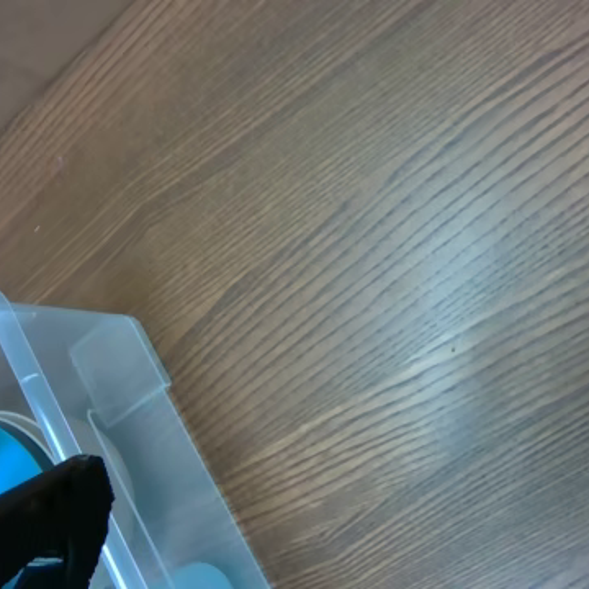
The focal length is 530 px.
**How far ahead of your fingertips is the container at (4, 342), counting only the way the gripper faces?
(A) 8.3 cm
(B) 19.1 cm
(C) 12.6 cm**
B

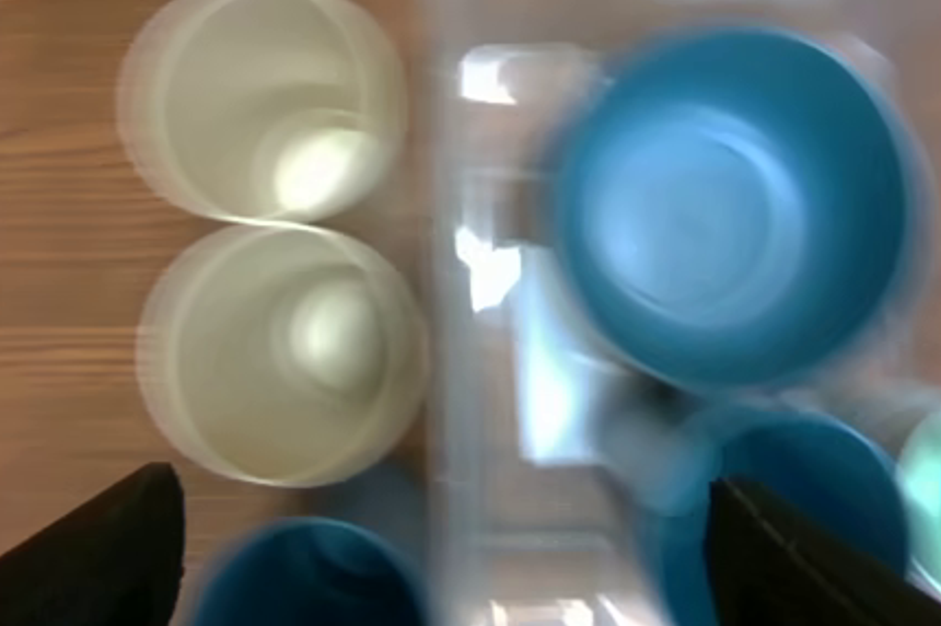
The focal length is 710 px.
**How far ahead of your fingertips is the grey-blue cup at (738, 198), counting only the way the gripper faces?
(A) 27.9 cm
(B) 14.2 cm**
A

